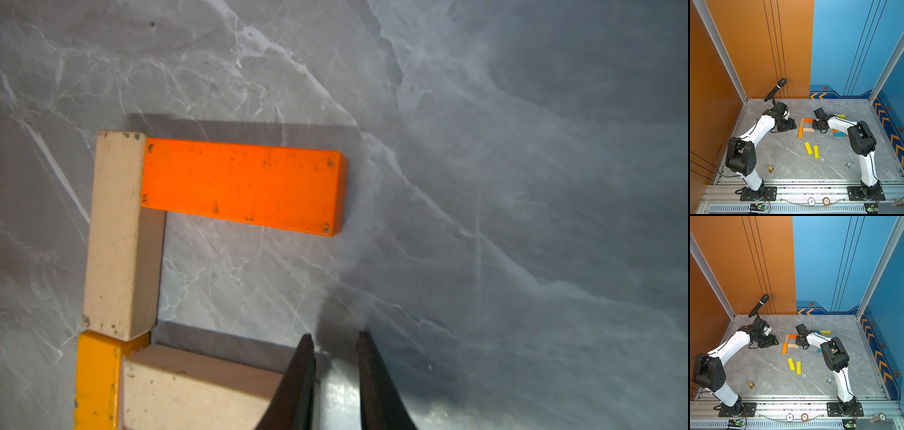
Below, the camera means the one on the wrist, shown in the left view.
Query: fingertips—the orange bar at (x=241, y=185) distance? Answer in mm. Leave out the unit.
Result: 71
